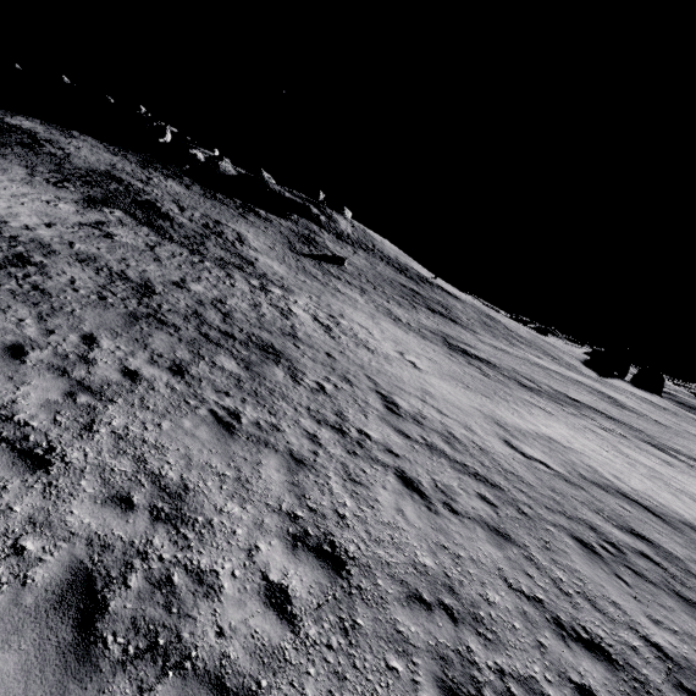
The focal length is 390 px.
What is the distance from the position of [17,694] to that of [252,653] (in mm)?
1832

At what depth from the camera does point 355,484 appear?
744 cm

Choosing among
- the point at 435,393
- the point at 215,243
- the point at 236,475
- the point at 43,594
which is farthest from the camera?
the point at 215,243

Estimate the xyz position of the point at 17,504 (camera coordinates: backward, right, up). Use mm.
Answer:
(-4454, -3725, -1767)

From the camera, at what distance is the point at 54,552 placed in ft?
13.5

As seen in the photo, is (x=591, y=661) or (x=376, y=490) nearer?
(x=591, y=661)

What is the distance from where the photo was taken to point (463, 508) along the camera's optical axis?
8080 mm

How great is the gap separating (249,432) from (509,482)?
687 centimetres

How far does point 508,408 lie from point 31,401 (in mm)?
17972

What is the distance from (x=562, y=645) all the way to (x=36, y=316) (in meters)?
12.0

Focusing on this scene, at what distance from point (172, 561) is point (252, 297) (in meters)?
16.1

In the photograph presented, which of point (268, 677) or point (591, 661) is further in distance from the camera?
point (591, 661)

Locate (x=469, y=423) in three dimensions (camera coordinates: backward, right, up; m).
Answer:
(-14.04, 4.38, -2.69)

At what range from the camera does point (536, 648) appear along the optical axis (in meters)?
5.29

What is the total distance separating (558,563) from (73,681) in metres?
7.67

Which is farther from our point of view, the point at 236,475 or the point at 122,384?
the point at 122,384

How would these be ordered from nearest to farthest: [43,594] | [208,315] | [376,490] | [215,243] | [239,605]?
[43,594] < [239,605] < [376,490] < [208,315] < [215,243]

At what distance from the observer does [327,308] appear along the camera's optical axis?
24.9 meters

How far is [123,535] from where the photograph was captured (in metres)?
4.58

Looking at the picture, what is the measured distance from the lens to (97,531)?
450cm

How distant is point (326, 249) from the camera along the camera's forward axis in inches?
1955

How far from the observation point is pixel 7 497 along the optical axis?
4.49 m

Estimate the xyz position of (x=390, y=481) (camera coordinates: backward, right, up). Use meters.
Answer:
(-8.01, 0.87, -2.73)
